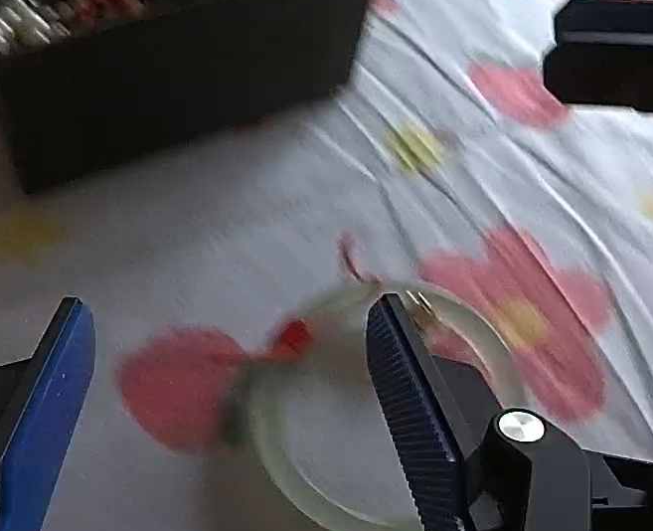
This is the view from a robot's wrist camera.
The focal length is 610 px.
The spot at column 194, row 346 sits 6.2 in from the camera.
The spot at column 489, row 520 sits 2.9 in from the camera.
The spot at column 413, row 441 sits 3.8 in from the camera.
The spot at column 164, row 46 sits 6.1 in from the camera.
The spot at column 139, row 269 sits 6.6 in from the camera.
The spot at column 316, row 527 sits 5.4 in from the camera.
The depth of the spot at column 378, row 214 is 7.7 in.
